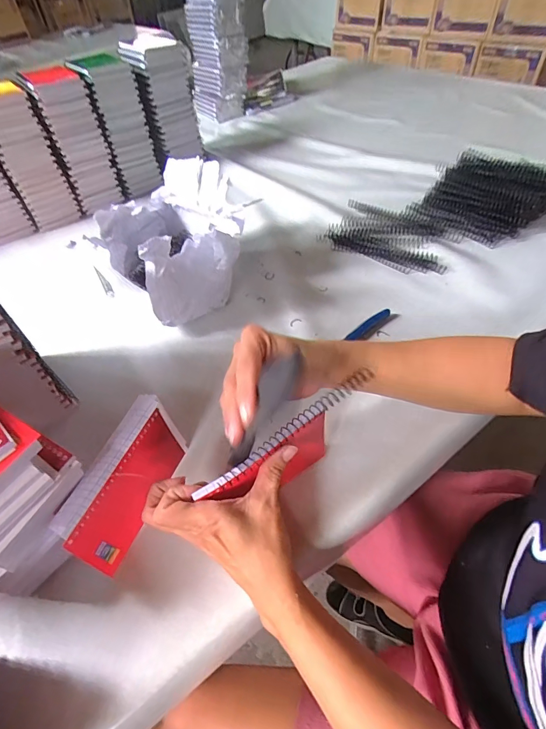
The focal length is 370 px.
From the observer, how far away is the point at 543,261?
0.567 m

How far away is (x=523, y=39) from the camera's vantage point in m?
1.551

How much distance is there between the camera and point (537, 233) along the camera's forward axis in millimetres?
600

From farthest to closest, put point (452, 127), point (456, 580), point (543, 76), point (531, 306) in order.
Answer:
point (543, 76) > point (452, 127) > point (531, 306) > point (456, 580)

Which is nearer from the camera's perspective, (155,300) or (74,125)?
(155,300)

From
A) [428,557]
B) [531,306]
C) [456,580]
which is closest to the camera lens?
[456,580]

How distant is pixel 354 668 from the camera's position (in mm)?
241

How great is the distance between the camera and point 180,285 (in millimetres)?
473

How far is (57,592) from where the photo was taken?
0.990 ft

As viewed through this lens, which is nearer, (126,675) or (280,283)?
(126,675)

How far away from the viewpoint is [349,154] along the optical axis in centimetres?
84.5

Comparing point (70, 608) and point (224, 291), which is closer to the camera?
point (70, 608)

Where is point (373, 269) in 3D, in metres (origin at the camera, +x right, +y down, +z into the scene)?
(0.149, -0.140, 0.582)

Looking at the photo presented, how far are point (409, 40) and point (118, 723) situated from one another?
238.2 centimetres

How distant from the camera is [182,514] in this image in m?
0.265

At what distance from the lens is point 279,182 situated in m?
0.764

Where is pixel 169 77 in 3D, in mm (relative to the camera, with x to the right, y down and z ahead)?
(-199, -538, 727)

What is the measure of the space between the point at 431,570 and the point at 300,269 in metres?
0.445

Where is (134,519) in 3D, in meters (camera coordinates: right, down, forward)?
(-0.129, 0.143, 0.329)

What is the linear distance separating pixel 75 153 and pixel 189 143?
0.232 meters

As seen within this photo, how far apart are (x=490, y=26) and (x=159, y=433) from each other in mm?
2108

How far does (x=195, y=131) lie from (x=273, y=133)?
0.239 m

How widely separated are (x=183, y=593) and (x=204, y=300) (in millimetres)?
353
